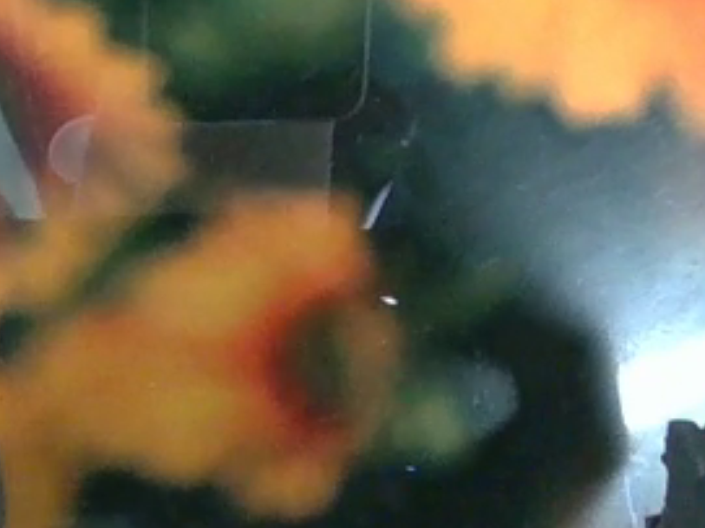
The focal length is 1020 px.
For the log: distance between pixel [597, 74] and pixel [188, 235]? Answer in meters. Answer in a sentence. Pixel [597, 74] and pixel [188, 235] sit about 0.043 meters from each other.
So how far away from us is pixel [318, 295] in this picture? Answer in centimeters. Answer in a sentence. From the lens, pixel [318, 295] is about 10.1 centimeters away.
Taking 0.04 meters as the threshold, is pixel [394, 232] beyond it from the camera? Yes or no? yes
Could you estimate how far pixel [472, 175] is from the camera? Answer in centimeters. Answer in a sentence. Along the camera's viewing axis, pixel [472, 175] is 10.0 centimeters out.
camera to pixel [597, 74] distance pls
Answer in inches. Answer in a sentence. The camera is separated from pixel [597, 74] by 3.9 inches.
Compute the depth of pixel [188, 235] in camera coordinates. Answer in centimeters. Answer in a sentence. The distance from the camera to pixel [188, 235] is 9.8 centimeters.
